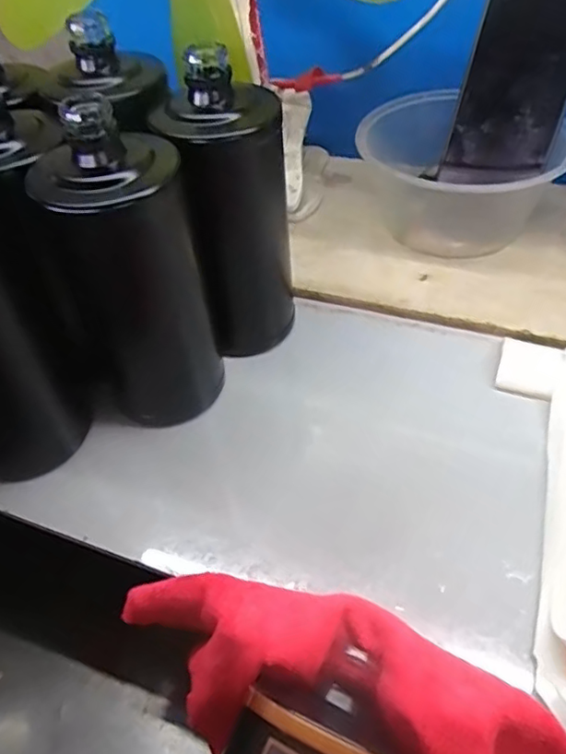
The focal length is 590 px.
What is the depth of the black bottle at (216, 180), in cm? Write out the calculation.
Edge pixels: (189, 46), (282, 341)
Physical span: about 19.9 cm
Apparent span = sqrt((282 - 189)^2 + (341 - 46)^2) = 309 px
Distance from the camera = focal length * physical span / apparent span = 590 * 19.9 / 309 = 38.0 cm
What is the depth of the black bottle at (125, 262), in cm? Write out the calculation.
Edge pixels: (85, 94), (157, 427)
Physical span: about 20.3 cm
Apparent span = sqrt((157 - 85)^2 + (427 - 94)^2) = 341 px
Distance from the camera = focal length * physical span / apparent span = 590 * 20.3 / 341 = 35.1 cm
